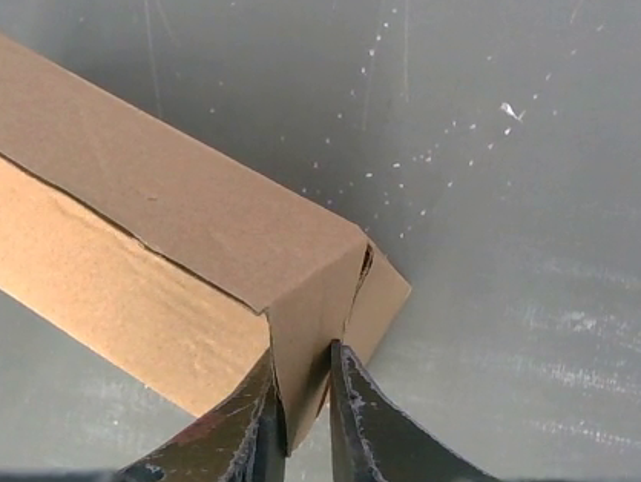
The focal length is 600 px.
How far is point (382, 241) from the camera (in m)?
0.33
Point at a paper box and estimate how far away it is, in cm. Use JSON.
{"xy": [163, 254], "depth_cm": 14.5}
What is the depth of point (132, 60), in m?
0.37
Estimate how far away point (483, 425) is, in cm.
31.8
